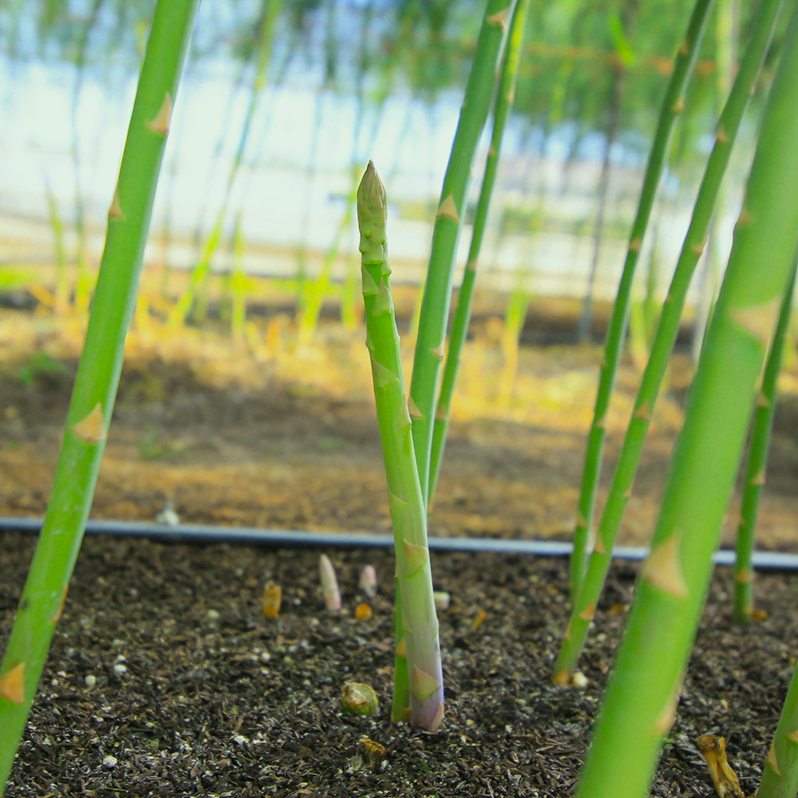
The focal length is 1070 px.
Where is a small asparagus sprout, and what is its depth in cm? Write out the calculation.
Location: (401, 477)
Edges: (369, 162), (429, 728)
Span in the image = sqrt((429 - 369)^2 + (728 - 162)^2) = 569 px
Actual span: about 21.5 cm
Depth = focal length * actual span / span in the image = 1070 * 21.5 / 569 = 40.4 cm
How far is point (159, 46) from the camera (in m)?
0.35
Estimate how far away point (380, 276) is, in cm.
36.7
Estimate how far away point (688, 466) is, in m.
0.30
